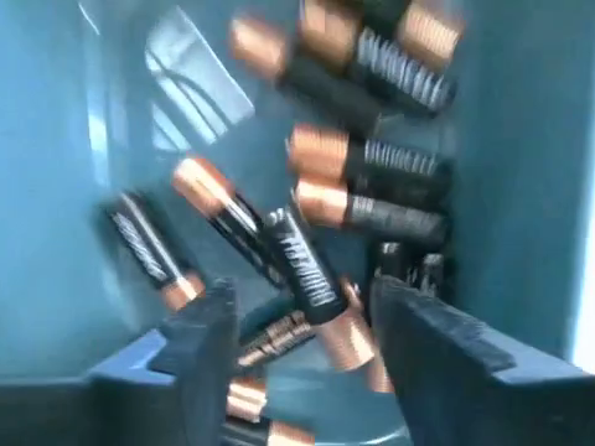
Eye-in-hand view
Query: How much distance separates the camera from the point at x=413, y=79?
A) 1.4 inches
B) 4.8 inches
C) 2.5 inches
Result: B)
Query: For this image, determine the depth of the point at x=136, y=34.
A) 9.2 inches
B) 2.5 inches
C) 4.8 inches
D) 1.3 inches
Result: C)
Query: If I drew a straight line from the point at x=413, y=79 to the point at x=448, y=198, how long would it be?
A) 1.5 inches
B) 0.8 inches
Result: A)
